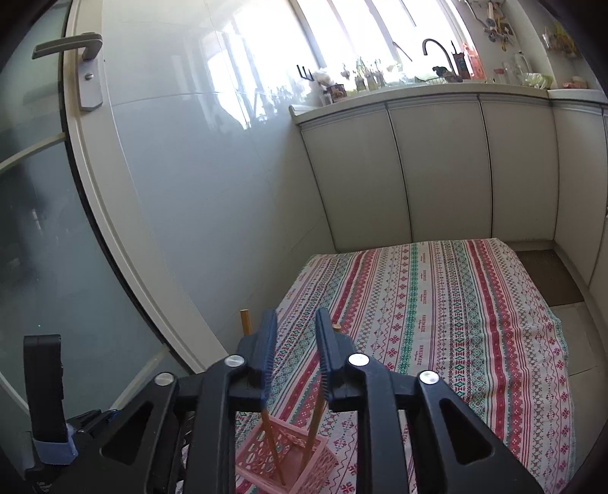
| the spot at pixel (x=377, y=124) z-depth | 789 millimetres. |
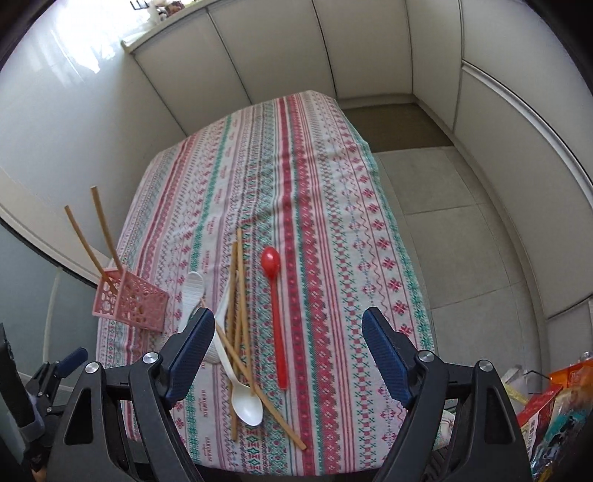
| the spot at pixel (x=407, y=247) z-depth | 586 millimetres. |
